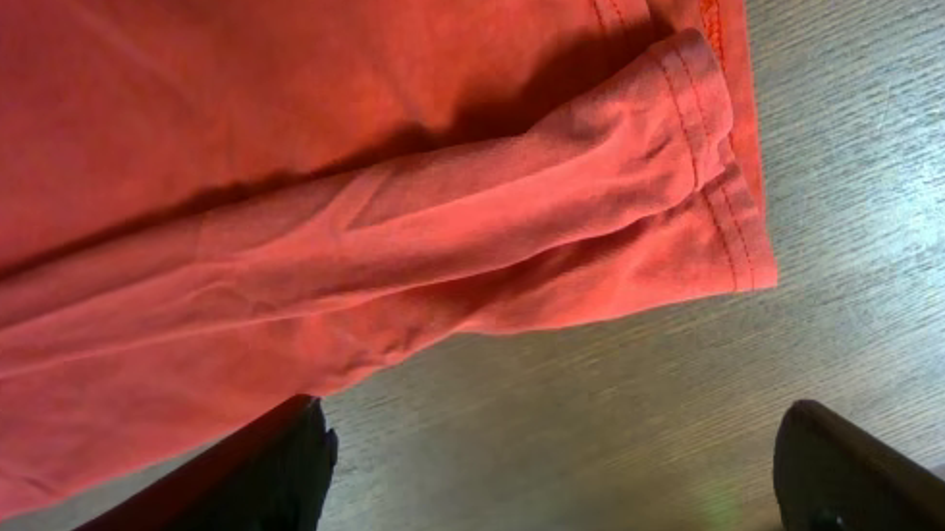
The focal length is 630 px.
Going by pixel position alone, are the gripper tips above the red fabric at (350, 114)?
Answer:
No.
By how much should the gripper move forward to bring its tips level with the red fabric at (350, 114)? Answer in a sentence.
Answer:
The red fabric at (350, 114) lies ahead of the gripper tips, along the gripper axis, by 13.5 centimetres.
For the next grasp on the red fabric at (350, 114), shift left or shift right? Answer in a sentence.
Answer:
Relative to the end effector, the red fabric at (350, 114) falls on the left.
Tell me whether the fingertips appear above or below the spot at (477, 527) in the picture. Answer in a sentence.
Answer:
In the picture, the fingertips are above the spot at (477, 527).
